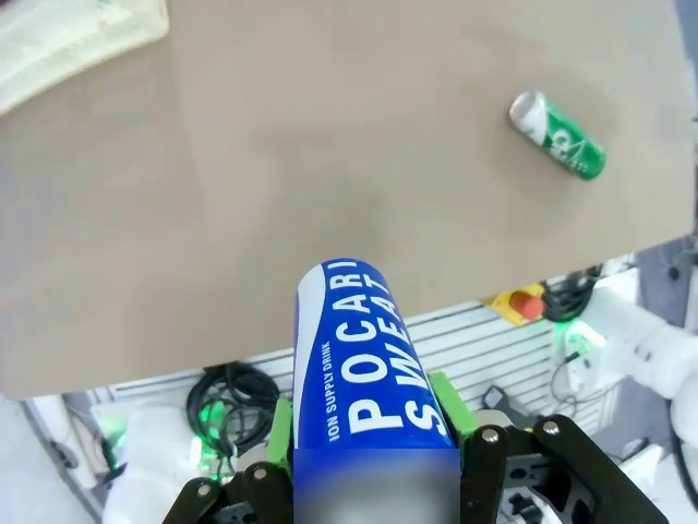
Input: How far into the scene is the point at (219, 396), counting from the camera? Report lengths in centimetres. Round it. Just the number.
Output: 56
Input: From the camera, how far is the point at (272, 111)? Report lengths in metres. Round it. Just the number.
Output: 0.38
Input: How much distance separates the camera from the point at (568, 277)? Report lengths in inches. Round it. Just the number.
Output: 24
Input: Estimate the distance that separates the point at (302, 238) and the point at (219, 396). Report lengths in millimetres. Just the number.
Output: 302
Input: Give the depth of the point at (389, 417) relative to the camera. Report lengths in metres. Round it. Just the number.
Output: 0.10
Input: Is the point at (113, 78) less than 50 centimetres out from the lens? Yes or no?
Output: yes
